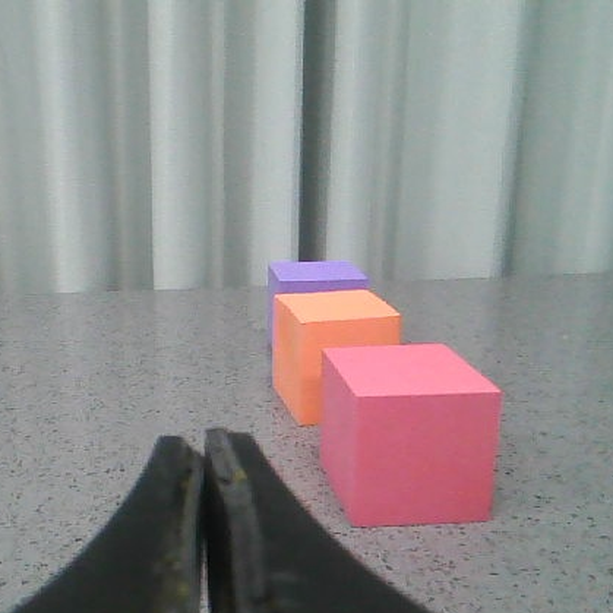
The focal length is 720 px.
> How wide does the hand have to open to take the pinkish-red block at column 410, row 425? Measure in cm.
8 centimetres.
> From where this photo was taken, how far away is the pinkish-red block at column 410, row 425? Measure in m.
0.29 metres.
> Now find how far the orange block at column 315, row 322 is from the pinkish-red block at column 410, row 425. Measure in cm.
11 centimetres.
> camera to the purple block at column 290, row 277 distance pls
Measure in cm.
50 centimetres.
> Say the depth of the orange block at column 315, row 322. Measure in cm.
39 centimetres.
